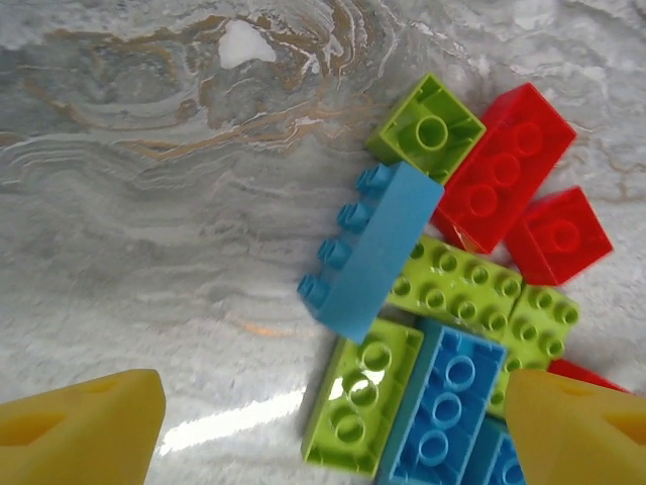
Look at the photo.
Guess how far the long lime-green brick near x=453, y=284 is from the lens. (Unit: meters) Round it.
0.17m.
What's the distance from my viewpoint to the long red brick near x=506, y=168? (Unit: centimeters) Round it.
Close to 16cm.
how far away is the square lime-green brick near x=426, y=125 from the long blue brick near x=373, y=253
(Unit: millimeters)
About 56mm apart.
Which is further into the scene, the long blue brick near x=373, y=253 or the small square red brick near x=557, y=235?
That would be the small square red brick.
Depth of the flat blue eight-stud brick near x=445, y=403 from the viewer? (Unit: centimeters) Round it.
About 16cm.
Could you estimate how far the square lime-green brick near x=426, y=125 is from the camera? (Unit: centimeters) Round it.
It's 15cm away.
